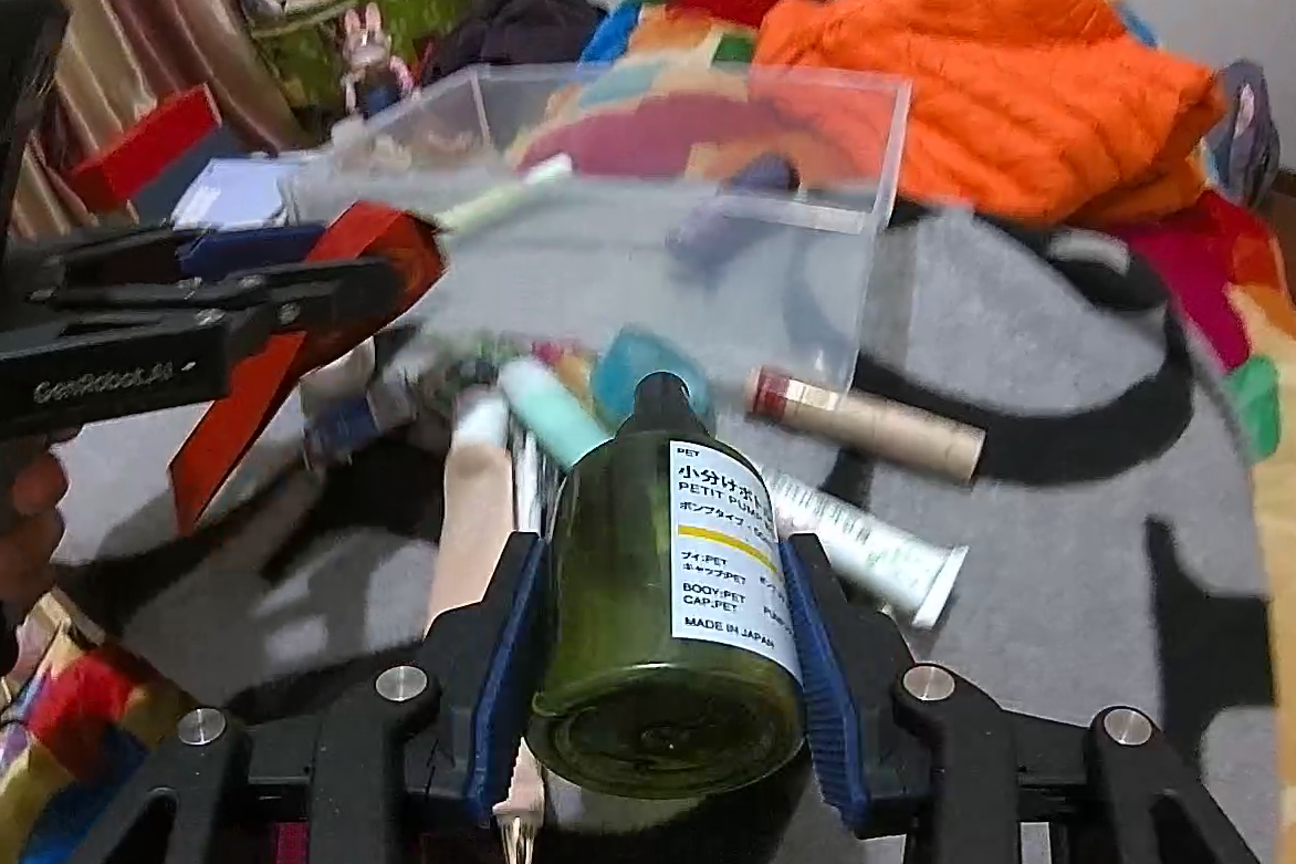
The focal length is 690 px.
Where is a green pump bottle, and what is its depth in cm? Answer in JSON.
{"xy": [667, 693], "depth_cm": 8.3}
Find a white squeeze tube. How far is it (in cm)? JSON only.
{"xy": [912, 572], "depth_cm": 17.0}
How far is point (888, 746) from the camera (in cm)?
6.9
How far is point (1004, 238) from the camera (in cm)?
28.5
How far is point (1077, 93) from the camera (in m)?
0.449
